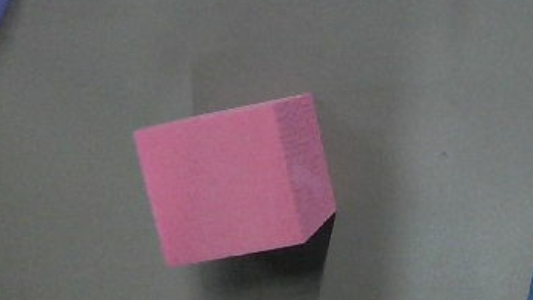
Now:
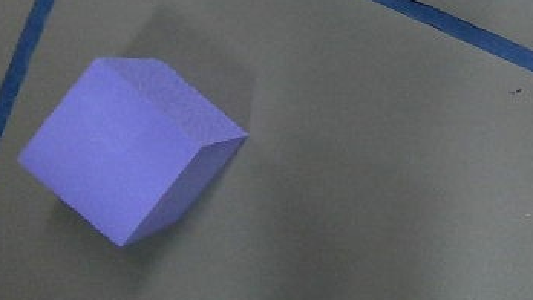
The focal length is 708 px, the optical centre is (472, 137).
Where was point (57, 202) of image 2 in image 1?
out of view
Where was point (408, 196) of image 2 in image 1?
out of view
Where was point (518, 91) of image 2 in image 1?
out of view
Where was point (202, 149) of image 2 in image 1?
out of view
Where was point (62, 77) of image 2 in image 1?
out of view
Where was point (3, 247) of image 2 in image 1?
out of view
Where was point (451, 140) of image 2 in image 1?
out of view
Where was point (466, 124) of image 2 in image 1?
out of view
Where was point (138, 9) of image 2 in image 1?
out of view
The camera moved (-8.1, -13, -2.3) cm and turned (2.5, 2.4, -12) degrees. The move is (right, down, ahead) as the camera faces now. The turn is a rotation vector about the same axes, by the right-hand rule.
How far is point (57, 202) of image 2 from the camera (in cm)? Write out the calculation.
In image 1: out of view, so can't triangulate
Estimated depth ≈ 37.2 cm
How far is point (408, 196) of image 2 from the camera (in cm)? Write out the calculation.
In image 1: out of view, so can't triangulate
Estimated depth ≈ 36.9 cm
